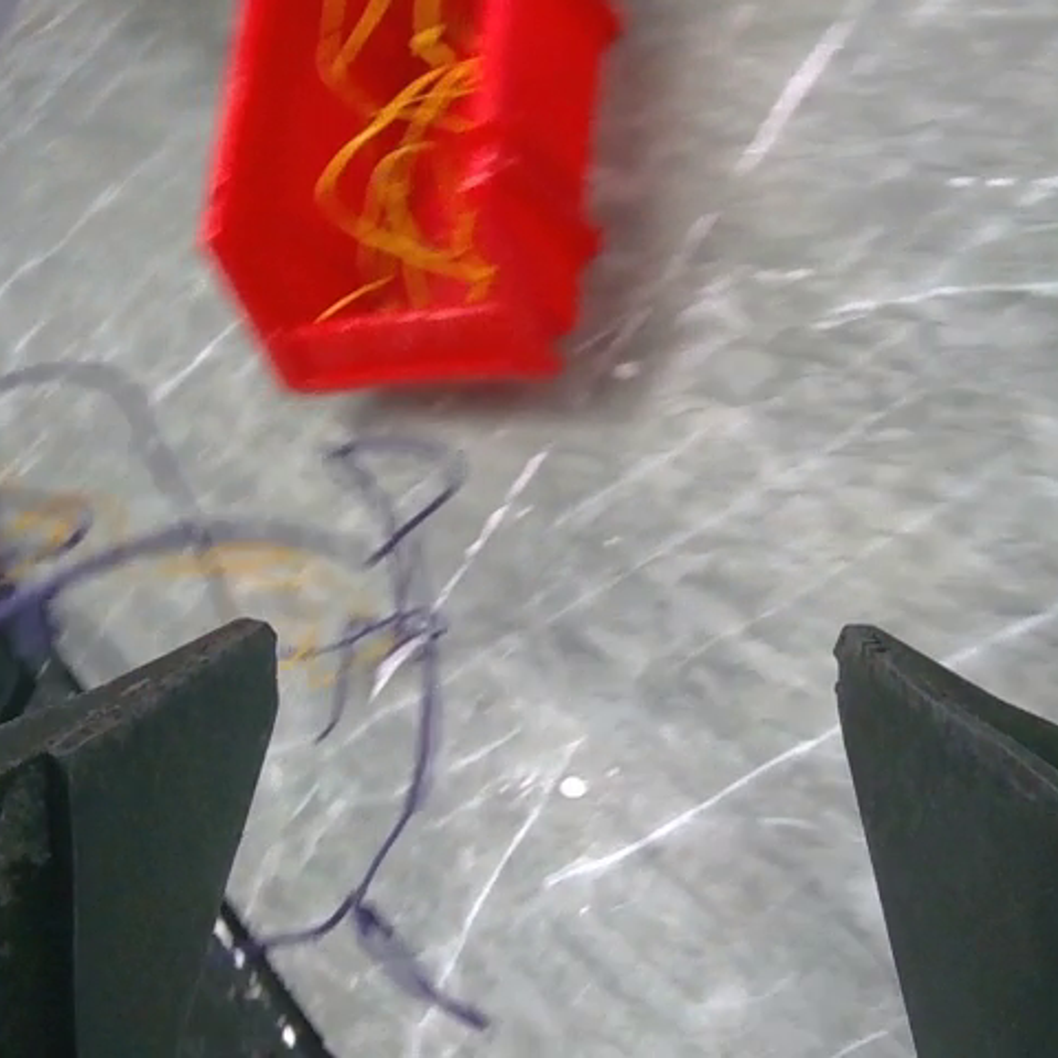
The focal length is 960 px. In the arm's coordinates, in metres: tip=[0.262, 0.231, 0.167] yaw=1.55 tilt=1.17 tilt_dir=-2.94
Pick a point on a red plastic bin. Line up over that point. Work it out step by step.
Red plastic bin: at (457, 340)
Where the gripper would land: (813, 704)
Offset right in the image ≈ -0.104 m
Offset up in the image ≈ 0.121 m
Image right, in the arm's axes = (cos(yaw), sin(yaw)) = (cos(1.55), sin(1.55)) = (0.021, 1.000)
Image up, in the arm's axes = (-sin(yaw), cos(yaw)) = (-1.000, 0.021)
Move = offset right × image right + offset up × image up = -0.104 × (0.021, 1.000) + 0.121 × (-1.000, 0.021) = (-0.123, -0.101) m
Target = tip + move = (0.262, 0.231) + (-0.123, -0.101) = (0.139, 0.130) m
Length of the move = √((-0.123)² + (-0.101)²) = 0.159 m
Lined up already (within 0.02 m)? 0.159 ≥ 0.02, so no
